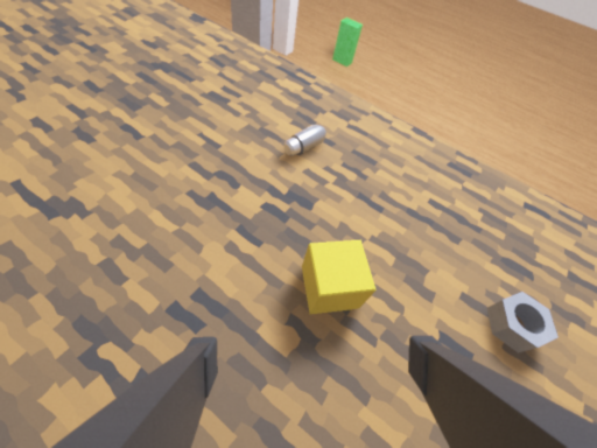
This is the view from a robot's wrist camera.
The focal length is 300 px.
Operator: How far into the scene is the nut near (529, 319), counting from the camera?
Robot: about 247 mm
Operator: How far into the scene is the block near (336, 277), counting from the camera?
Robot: about 210 mm
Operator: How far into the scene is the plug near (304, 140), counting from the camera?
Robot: about 318 mm
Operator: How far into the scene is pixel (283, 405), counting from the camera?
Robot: about 198 mm
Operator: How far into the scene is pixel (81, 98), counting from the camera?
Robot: about 339 mm
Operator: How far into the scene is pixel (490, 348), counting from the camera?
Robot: about 238 mm
